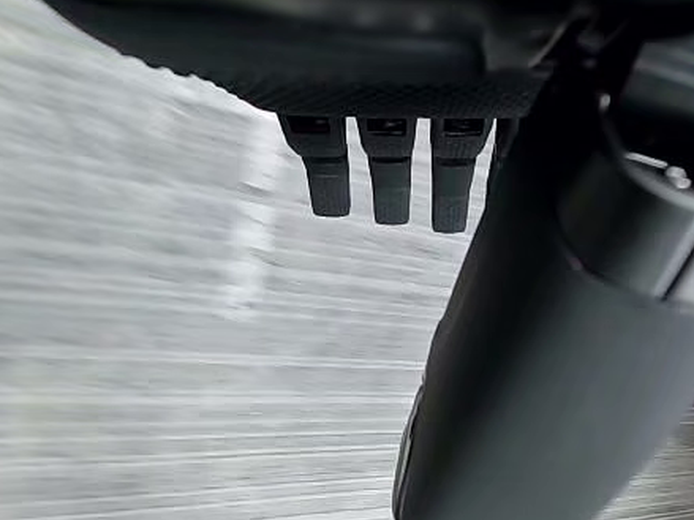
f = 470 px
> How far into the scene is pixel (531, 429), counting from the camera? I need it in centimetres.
5.9
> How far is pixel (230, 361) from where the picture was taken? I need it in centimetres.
60.0
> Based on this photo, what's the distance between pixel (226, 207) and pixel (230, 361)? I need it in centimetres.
18.5
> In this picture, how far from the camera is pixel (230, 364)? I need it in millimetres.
600
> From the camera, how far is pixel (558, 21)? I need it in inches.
1.7
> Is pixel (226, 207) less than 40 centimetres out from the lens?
no
